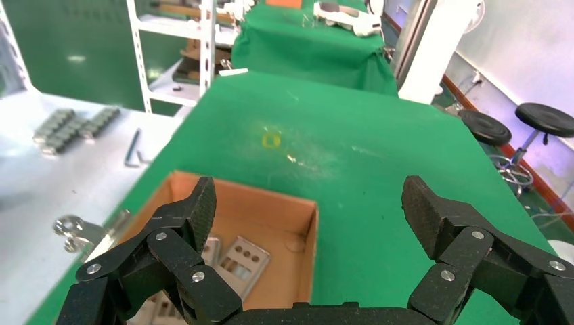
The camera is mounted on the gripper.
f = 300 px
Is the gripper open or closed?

The gripper is open.

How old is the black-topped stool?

Can't tell from the photo.

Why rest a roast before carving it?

Resting helps the meat keep more of its juices when it is cut.

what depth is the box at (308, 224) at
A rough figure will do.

Roughly 0.4 metres.

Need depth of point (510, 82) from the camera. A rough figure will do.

2.8 metres or so.

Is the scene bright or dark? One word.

Bright

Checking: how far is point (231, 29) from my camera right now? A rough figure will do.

Roughly 1.4 metres.

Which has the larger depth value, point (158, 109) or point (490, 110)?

Point (490, 110).

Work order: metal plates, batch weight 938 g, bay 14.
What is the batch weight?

938 g

